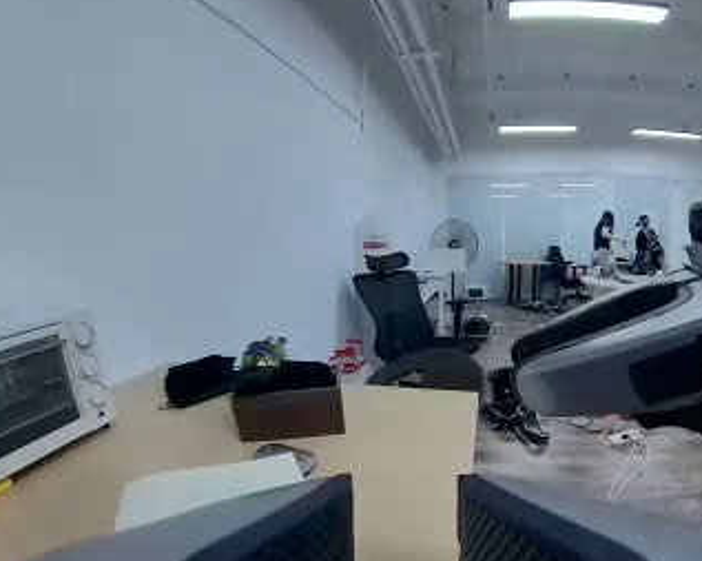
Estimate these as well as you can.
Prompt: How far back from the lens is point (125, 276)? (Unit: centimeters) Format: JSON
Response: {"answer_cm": 96.7}

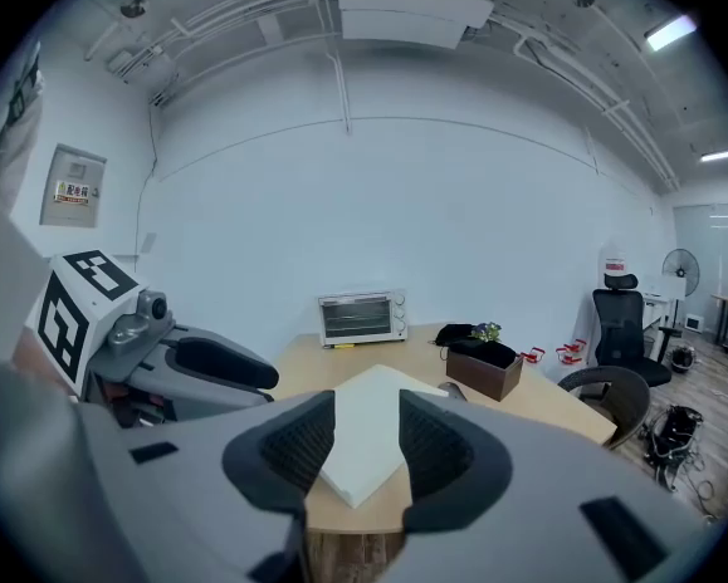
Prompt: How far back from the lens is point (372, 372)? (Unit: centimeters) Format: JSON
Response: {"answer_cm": 53.2}

